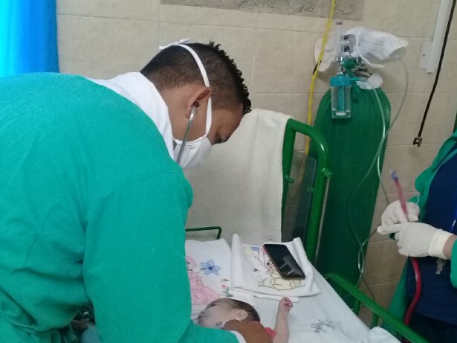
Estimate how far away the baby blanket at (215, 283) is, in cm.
202.8
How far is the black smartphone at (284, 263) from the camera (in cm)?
213.1
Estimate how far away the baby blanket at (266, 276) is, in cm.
206.6
